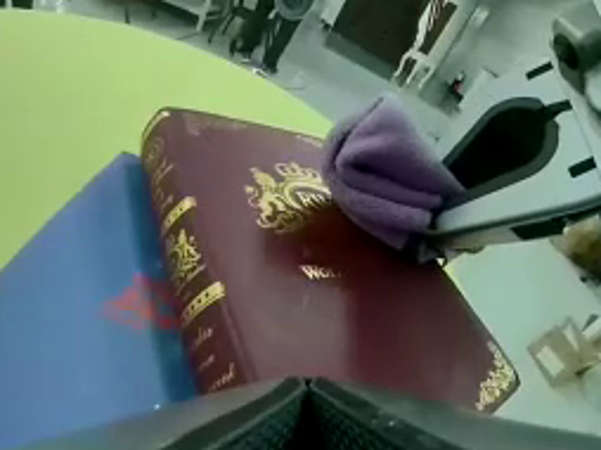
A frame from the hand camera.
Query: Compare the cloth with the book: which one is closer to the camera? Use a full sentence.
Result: The nearer to the camera, of the cloth and the book, is the book.
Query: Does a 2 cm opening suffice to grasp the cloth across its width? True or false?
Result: false
